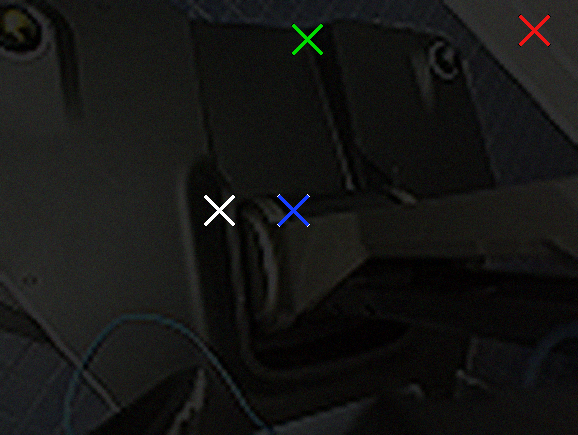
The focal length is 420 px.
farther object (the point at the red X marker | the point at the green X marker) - The point at the red X marker
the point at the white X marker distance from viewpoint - 40.4 cm
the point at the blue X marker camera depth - 37.7 cm
